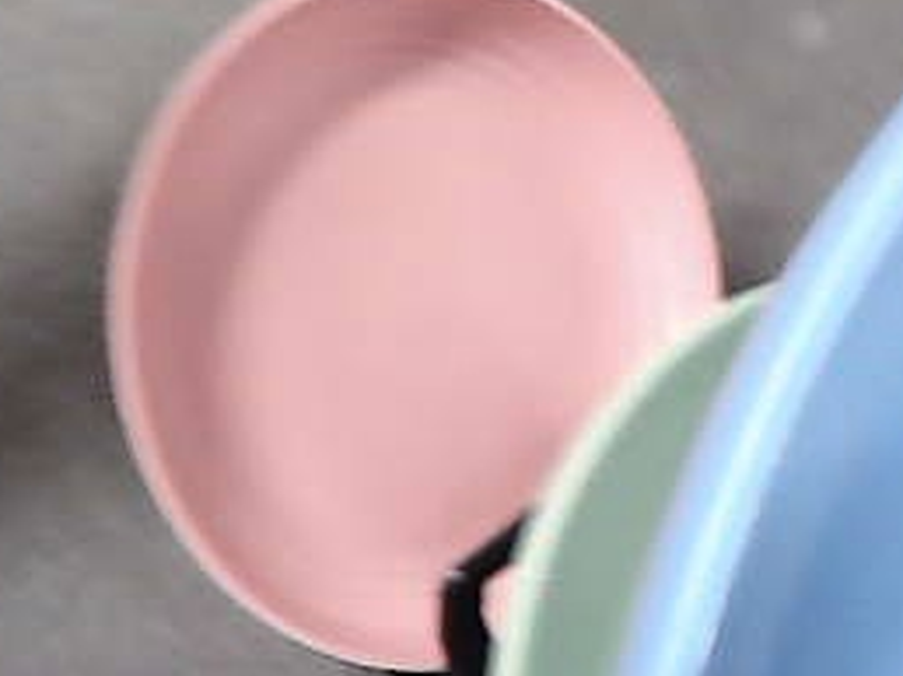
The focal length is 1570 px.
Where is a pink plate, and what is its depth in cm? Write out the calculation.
Position in the image: (411, 229)
Edge pixels: (185, 541), (580, 14)
Apparent size = √((580 − 185)² + (541 − 14)²) = 659 px
True size ≈ 18.7 cm
Depth = focal length × true size / apparent size = 1570 × 18.7 / 659 = 44.6 cm
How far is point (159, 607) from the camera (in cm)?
49.3
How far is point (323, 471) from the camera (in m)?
0.452
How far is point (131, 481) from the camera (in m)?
0.516
